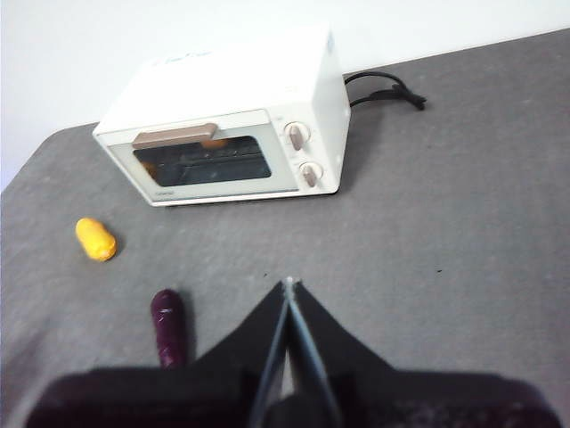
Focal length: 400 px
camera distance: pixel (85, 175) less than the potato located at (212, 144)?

no

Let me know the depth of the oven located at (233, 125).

22.2 inches

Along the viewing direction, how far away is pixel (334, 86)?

24.7 inches

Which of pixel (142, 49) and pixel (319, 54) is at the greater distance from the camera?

pixel (142, 49)

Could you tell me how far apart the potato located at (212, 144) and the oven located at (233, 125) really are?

2.3 inches

